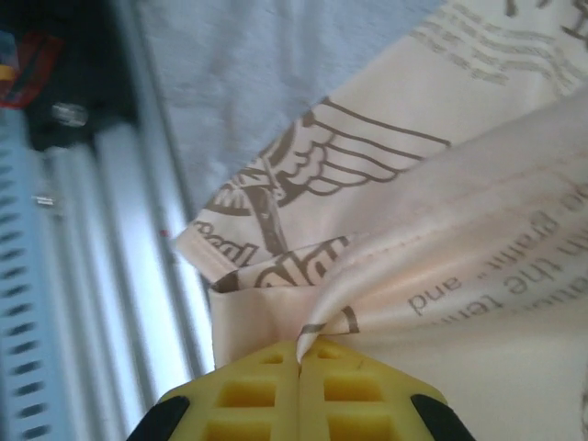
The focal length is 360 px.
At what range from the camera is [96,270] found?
18.3cm

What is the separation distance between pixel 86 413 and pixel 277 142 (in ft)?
0.528

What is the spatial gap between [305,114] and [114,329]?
0.140 metres

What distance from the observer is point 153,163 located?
0.617 feet

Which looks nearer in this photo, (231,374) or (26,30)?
(231,374)

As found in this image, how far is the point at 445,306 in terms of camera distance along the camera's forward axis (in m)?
0.121

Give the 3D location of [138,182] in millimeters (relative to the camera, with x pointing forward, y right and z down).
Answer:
(187, -82, -20)

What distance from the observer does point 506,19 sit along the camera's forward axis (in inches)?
6.31

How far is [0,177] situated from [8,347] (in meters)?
0.095

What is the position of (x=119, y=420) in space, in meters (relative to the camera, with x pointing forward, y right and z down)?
(0.170, -0.084, 0.096)

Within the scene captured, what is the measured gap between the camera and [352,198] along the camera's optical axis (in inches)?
6.28

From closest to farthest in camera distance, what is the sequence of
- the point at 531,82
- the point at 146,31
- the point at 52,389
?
1. the point at 531,82
2. the point at 52,389
3. the point at 146,31

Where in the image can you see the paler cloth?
(441, 230)

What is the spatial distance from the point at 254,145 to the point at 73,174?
10.3 centimetres

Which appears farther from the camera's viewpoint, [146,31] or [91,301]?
[146,31]

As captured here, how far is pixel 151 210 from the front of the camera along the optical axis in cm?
18.3

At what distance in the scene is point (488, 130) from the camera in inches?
6.03

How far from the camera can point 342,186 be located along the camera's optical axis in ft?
0.532
